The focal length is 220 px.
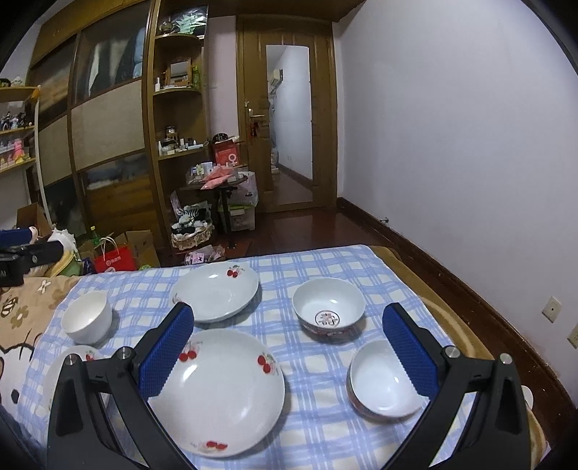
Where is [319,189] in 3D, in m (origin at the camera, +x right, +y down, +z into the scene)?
(0.303, -0.445, 2.161)

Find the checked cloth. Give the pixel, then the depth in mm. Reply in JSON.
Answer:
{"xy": [318, 427], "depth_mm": 184}

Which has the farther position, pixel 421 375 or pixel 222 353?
pixel 222 353

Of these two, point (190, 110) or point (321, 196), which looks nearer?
point (190, 110)

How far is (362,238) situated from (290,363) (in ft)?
4.873

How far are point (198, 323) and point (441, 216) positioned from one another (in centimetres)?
122.0

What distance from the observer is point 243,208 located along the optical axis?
1633mm

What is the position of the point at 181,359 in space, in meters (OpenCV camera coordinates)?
(-0.159, 0.182, 0.263)

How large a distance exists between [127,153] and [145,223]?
50.0cm

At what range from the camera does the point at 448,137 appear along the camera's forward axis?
2.778 ft

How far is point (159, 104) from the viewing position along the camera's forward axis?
1.099 meters

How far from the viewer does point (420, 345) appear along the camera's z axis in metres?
0.066

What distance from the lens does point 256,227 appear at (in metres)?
1.818

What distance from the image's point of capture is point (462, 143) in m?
0.768

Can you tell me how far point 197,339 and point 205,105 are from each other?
1.537 m

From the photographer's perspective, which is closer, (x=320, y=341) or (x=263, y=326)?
(x=320, y=341)

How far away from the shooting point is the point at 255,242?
1.596 metres

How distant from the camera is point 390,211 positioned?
1.488m
